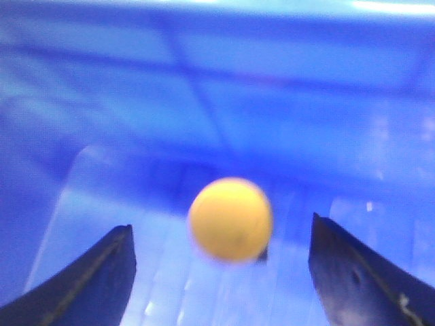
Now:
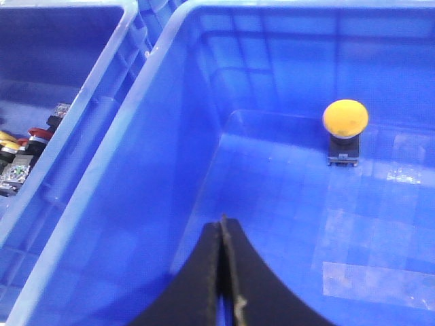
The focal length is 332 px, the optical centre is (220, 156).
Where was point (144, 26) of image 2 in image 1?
out of view
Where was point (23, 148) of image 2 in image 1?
out of view
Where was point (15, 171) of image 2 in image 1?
out of view
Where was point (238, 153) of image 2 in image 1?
[87, 226]
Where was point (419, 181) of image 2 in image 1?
hidden
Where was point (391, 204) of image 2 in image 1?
out of view
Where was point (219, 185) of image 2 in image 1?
hidden
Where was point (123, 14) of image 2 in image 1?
out of view
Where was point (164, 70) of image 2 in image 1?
out of view
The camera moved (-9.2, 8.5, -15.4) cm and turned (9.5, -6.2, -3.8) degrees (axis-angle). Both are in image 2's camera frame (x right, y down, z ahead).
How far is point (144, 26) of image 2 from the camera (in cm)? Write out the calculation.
Same point in image 1: out of view, so can't triangulate
Estimated depth ≈ 33.1 cm
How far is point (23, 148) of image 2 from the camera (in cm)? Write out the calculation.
Same point in image 1: out of view, so can't triangulate
Estimated depth ≈ 43.9 cm
